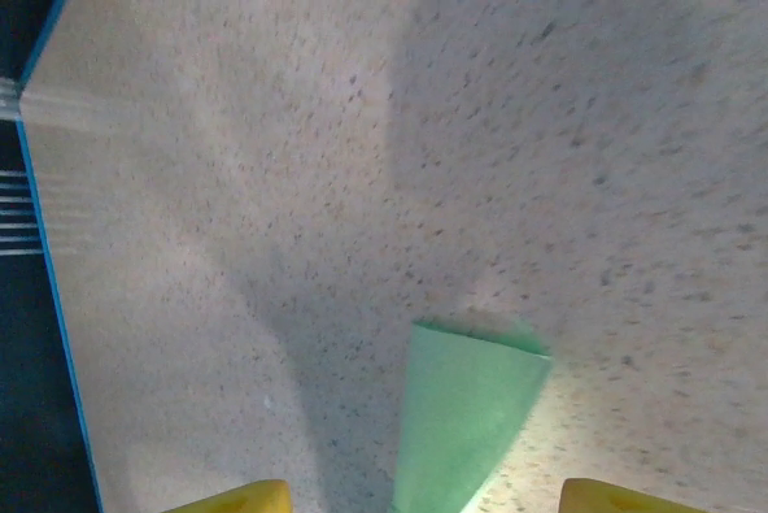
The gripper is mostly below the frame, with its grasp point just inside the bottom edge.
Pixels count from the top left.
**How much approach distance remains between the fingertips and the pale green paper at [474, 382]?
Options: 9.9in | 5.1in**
5.1in

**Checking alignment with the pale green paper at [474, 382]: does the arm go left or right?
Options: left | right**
right

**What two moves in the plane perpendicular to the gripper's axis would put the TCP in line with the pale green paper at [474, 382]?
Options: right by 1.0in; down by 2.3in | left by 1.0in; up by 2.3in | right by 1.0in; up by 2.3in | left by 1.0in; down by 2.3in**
right by 1.0in; down by 2.3in

